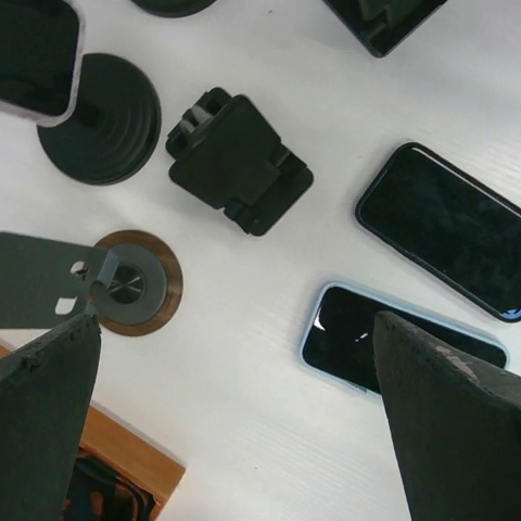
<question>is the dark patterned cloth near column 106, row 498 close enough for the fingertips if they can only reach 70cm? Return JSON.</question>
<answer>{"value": true}</answer>
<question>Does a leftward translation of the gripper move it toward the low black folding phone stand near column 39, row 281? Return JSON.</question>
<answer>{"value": true}</answer>
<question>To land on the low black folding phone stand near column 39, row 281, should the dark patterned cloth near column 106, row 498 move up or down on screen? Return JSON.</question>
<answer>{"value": "up"}</answer>
